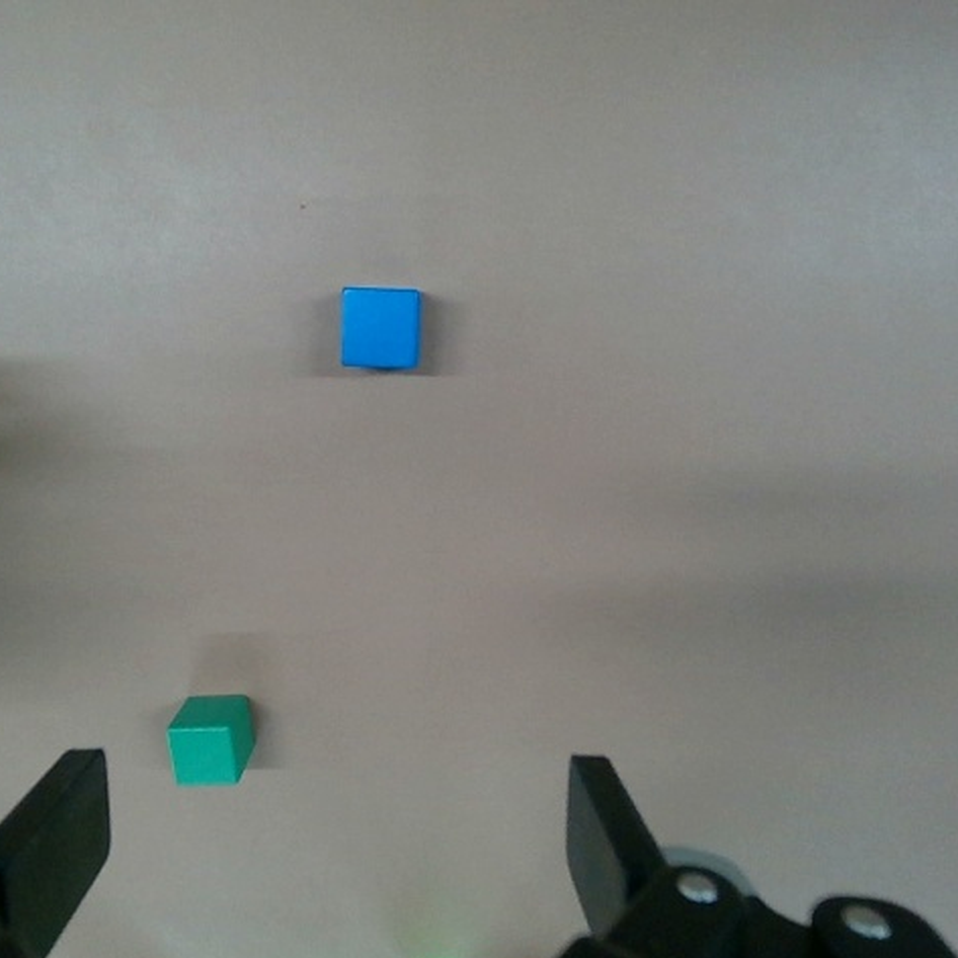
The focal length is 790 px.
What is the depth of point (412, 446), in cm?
56.8
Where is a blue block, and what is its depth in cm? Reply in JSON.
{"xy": [381, 318], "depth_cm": 50.1}
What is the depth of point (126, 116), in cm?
52.6
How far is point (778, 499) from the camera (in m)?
0.560
